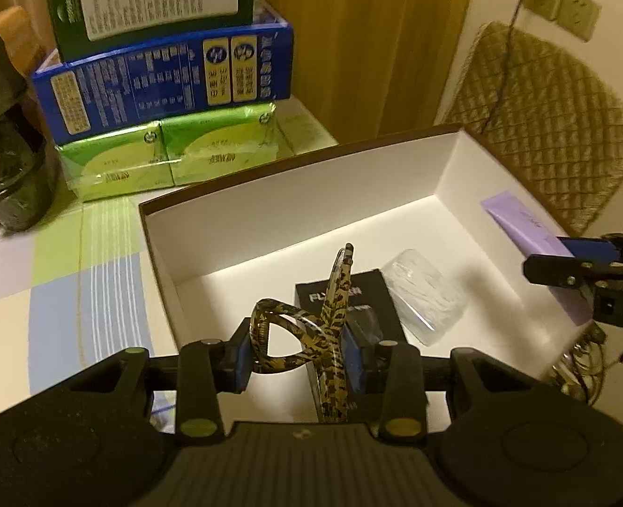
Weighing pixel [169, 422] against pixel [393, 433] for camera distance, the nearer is pixel [393, 433].
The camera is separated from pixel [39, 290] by 30cm.
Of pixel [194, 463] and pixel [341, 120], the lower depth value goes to pixel [194, 463].
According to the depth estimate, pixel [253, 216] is 30cm from the camera.
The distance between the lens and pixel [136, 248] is 35cm.
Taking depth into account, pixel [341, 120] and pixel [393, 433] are 73cm apart.
